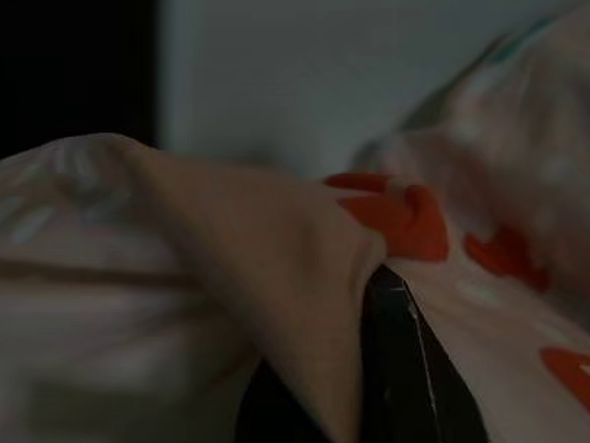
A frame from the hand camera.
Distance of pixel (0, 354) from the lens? 0.122 m from the camera.
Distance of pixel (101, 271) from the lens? Close to 0.123 m.
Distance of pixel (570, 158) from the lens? About 0.219 m from the camera.
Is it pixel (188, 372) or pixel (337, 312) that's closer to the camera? Should be pixel (337, 312).
